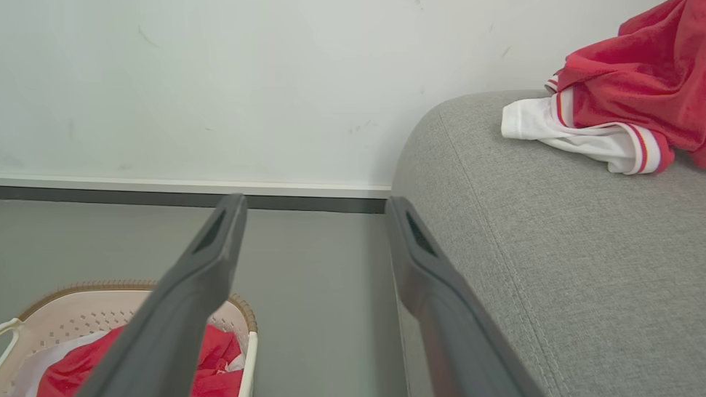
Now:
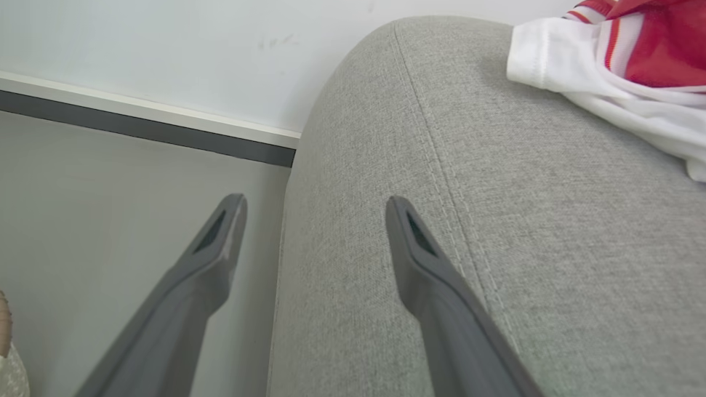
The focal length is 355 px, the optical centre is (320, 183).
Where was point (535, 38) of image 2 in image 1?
[514, 113]
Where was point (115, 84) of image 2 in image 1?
[257, 176]
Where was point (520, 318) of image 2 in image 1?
[510, 246]
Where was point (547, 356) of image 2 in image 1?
[521, 257]
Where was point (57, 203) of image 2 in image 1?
[235, 260]
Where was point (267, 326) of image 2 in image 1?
[392, 328]
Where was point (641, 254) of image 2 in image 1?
[568, 212]
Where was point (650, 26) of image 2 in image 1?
[578, 94]
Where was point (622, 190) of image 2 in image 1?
[565, 185]
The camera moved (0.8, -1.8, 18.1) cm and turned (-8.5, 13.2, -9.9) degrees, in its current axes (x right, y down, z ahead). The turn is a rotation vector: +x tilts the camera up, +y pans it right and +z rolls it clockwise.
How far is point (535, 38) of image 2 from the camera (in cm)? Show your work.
Match in image 1: (514, 113)
Lens distortion: small
Without the rotation = (514, 113) rotated by (8.5, -13.2, 9.9) degrees = (435, 92)
Shift in x = 435 - 535 = -100 px
Pixels from centre = 435 - 320 = 115 px
Depth = (focal length · move right - pixels from centre · move ahead) / shift = (355 · 0.8 - 115 · 18.1) / (-100) = (284 - 2081.5) / (-100) = -1797.5 / (-100) = 18.0 cm
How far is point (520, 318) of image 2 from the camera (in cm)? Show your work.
Match in image 1: (510, 246)
Lens distortion: small
Without the rotation = (510, 246) rotated by (8.5, -13.2, 9.9) degrees = (405, 211)
Shift in x = 405 - 520 = -115 px
Pixels from centre = 405 - 320 = 85 px
Depth = (focal length · move right - pixels from centre · move ahead) / shift = (355 · 0.8 - 85 · 18.1) / (-115) = (284 - 1538.5) / (-115) = -1254.5 / (-115) = 10.9 cm
